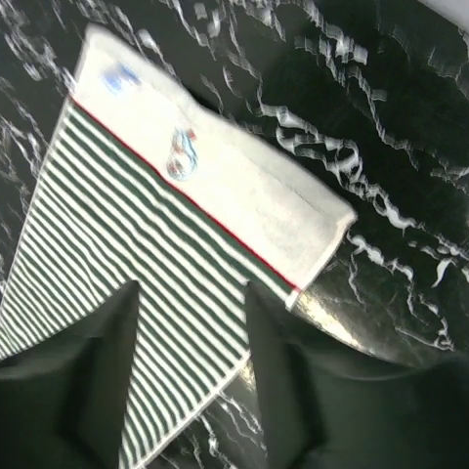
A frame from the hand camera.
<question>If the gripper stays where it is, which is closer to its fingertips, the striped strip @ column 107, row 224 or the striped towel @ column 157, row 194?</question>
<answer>The striped towel</answer>
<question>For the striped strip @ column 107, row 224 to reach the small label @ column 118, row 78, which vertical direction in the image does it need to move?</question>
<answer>Up</answer>
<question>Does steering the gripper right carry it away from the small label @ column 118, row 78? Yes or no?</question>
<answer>Yes</answer>
